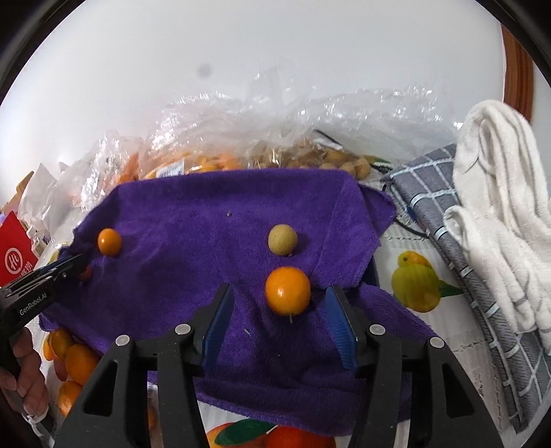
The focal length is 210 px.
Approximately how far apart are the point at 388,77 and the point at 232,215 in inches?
11.99

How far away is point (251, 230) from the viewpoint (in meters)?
0.202

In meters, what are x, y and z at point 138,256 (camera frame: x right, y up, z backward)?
(-0.149, -0.023, -0.187)

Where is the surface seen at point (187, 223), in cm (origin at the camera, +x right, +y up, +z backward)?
(-10.2, 1.2, -21.7)

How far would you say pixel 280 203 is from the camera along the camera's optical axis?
22.1 centimetres

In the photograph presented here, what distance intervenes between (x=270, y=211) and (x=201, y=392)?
0.574 ft

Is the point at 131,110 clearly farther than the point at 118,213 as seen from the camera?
Yes

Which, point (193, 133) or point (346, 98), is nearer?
point (346, 98)

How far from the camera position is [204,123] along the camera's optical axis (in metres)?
0.262

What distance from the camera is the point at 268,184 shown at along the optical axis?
0.220 meters

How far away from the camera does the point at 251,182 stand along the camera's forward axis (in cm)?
22.3

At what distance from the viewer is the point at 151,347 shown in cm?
6.1

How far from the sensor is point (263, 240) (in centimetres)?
19.1

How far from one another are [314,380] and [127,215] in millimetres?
291

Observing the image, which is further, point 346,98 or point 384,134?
point 384,134

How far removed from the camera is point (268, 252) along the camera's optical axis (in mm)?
181

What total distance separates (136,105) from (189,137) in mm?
181

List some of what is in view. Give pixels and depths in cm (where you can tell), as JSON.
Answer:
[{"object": "grey checked cloth", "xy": [444, 213], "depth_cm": 14.9}, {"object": "beige longan", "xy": [282, 239], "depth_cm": 16.7}, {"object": "white towel", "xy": [499, 213]}, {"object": "round orange fruit", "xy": [287, 291], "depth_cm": 12.8}]
